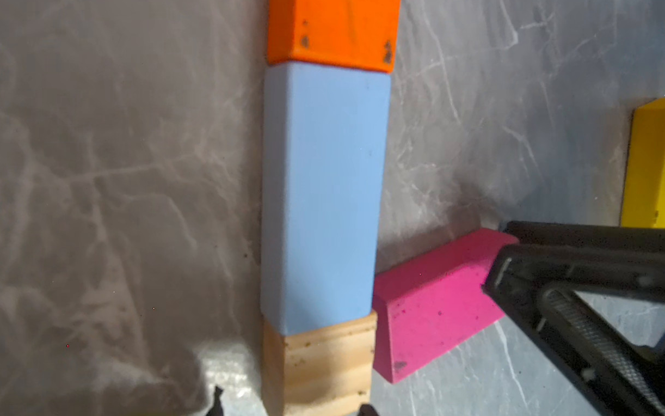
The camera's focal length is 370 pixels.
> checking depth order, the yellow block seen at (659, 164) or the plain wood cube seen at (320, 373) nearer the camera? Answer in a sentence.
Comparing the yellow block seen at (659, 164) with the plain wood cube seen at (320, 373), the nearer to the camera is the plain wood cube.
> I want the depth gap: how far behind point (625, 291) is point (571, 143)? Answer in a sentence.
Behind point (625, 291), at a greater camera distance, sits point (571, 143), by 0.076 m.
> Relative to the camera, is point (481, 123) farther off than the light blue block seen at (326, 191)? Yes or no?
yes
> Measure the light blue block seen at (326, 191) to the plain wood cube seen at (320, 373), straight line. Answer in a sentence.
The plain wood cube seen at (320, 373) lies at a distance from the light blue block seen at (326, 191) of about 0.047 m.
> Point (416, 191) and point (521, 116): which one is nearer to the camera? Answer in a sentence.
Out of point (416, 191) and point (521, 116), closest to the camera is point (416, 191).
